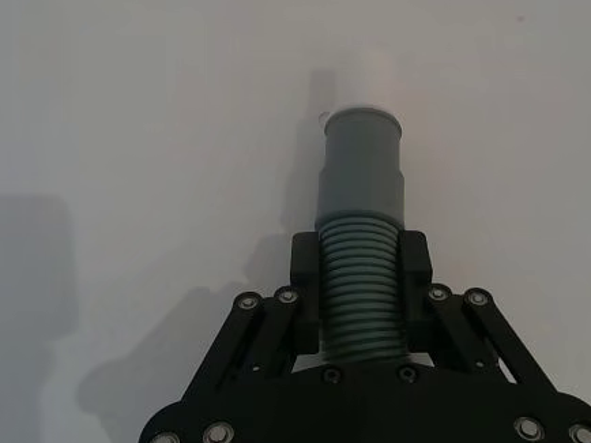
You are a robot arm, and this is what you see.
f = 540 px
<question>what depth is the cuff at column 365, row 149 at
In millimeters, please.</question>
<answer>161 mm</answer>
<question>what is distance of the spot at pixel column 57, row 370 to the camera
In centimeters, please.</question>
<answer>15.6 cm</answer>
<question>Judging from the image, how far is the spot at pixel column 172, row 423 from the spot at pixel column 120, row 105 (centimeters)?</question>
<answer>12.4 cm</answer>
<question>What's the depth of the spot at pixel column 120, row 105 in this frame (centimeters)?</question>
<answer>19.1 cm</answer>
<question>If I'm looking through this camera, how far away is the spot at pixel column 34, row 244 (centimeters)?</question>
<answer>17.0 cm</answer>
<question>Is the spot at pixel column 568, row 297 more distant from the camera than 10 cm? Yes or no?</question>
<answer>Yes</answer>
